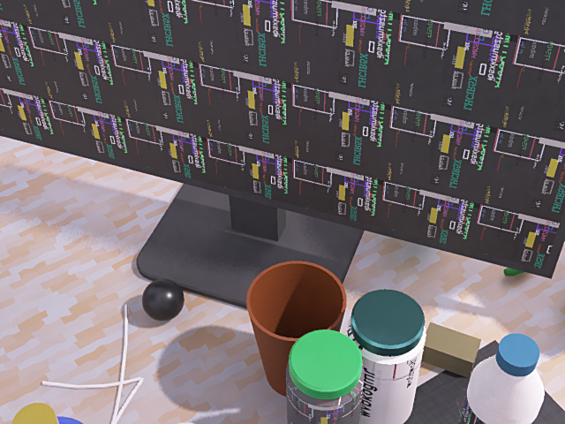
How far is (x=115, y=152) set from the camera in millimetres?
885

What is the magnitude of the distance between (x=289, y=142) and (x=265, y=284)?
136 mm

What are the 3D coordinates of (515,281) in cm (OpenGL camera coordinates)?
(24.6, -7.3, -87.8)

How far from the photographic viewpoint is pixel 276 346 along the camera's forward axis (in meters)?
0.710

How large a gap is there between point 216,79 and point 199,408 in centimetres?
30.7

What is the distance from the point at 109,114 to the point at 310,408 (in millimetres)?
375

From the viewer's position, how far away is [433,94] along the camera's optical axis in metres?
0.684

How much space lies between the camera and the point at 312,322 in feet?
2.613

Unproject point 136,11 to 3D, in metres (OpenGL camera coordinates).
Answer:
(-0.130, 0.177, -0.736)

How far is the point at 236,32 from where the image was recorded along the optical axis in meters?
0.712

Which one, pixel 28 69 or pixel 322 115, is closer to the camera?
pixel 322 115

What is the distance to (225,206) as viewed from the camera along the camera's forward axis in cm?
94.7

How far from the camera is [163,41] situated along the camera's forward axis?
75.0 centimetres

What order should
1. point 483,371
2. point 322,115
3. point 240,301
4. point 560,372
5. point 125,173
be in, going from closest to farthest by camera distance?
point 483,371 < point 322,115 < point 560,372 < point 240,301 < point 125,173

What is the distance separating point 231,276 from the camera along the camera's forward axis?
0.876 metres

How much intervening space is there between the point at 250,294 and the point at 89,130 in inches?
10.93

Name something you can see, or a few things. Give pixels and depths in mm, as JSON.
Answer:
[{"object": "bottle", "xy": [505, 385], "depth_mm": 625}, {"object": "jar", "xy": [324, 380], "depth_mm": 643}]
